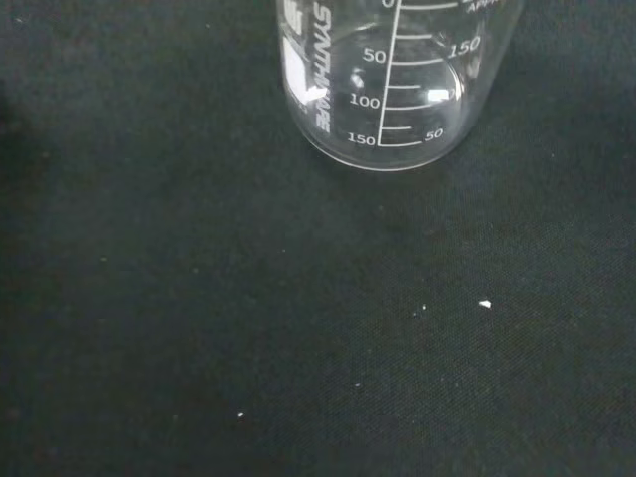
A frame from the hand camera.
**Question:** So how far away from us is point <186, 287> in this picture? In inches, please. A rough figure will do.
**Answer:** about 7 inches

**Question:** what depth is point <590, 361> at
In inches, please. A rough figure will do.
**Answer:** about 7 inches

**Question:** Is the separation between point <464, 173> and the camera under 3.7 inches?
**Answer:** no

